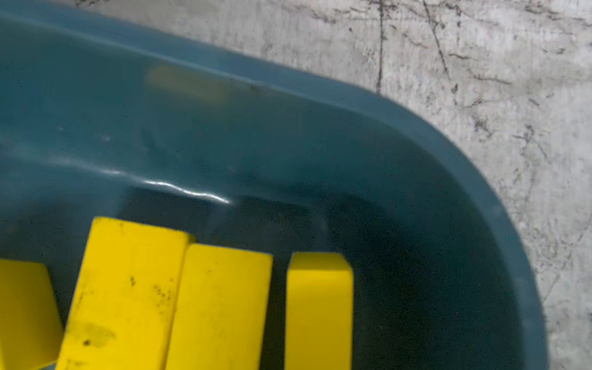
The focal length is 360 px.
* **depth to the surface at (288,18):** 15.7 cm
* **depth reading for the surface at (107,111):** 9.7 cm
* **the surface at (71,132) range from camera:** 11.5 cm
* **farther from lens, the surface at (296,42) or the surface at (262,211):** the surface at (296,42)
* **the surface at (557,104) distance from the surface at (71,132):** 19.0 cm
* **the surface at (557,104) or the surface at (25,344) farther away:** the surface at (557,104)
